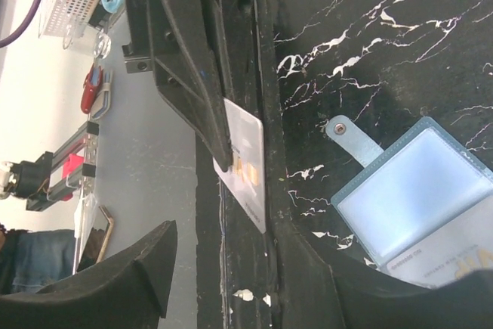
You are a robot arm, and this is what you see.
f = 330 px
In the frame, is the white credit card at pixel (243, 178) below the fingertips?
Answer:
no
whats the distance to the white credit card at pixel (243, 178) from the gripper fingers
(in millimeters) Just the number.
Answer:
25
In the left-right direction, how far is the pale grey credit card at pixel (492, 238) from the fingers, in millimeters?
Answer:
right 163
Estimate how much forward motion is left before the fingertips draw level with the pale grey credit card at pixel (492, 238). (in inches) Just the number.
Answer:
0.8
